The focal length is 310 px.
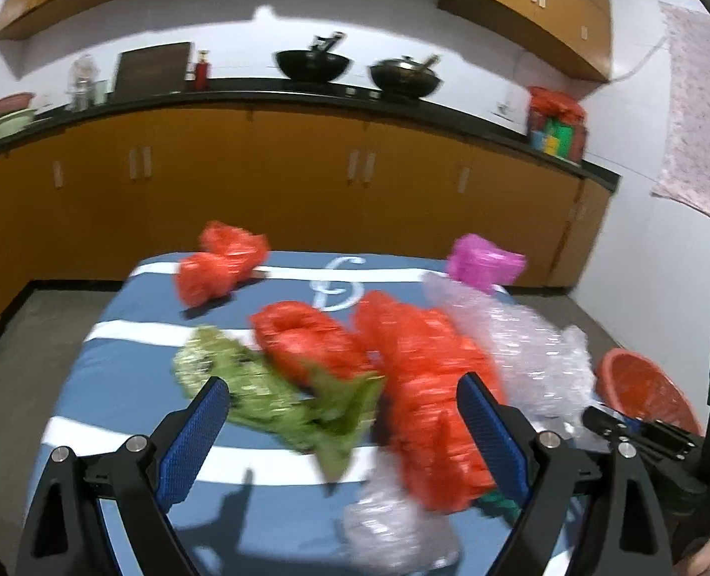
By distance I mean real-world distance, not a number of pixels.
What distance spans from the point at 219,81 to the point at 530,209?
1.584m

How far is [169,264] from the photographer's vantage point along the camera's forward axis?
1.222ft

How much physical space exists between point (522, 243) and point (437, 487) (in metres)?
1.459

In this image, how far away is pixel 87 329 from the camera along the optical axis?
2.719ft

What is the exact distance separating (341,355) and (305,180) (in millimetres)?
879

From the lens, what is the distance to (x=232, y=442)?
0.189 metres

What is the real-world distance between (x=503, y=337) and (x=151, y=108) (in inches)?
43.57

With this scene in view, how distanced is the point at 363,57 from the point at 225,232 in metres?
1.410

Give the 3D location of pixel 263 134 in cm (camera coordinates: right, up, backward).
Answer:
(-28.8, 49.3, -86.7)

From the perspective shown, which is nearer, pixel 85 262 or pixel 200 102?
pixel 200 102

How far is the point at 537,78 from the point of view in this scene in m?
1.376

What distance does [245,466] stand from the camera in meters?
0.175

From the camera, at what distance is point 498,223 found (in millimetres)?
1237

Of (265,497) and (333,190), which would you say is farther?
(333,190)

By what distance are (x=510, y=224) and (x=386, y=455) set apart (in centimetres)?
134.5

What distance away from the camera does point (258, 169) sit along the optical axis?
927mm

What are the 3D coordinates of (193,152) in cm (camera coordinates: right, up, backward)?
(-52.0, 44.6, -83.7)

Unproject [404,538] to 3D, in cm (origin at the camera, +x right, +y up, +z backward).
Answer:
(2.7, -13.0, -11.9)

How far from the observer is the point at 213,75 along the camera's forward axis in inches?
43.45

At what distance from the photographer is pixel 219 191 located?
93.1 cm

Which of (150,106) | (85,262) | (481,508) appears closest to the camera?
(481,508)

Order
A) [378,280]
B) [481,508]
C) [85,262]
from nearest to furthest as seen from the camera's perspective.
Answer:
[481,508] → [378,280] → [85,262]

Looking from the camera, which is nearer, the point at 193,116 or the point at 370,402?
the point at 370,402
